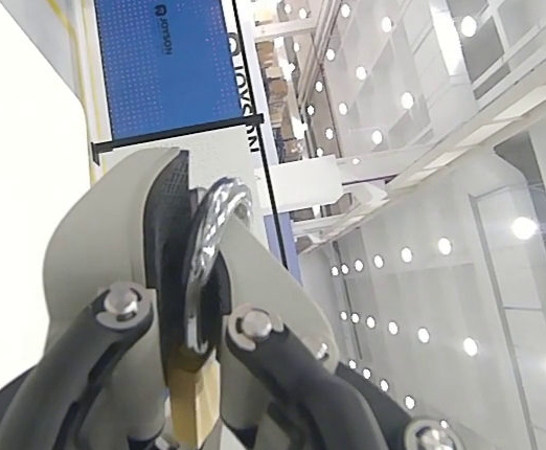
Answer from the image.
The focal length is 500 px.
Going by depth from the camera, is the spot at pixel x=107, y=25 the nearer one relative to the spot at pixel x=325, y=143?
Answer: yes
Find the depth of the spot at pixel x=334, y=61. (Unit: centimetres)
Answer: about 886 centimetres
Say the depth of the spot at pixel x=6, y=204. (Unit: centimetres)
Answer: about 42 centimetres
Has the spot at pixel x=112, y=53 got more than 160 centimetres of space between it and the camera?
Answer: yes
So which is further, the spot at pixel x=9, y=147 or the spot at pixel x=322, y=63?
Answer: the spot at pixel x=322, y=63
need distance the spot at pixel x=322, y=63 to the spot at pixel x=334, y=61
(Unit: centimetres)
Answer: about 21 centimetres
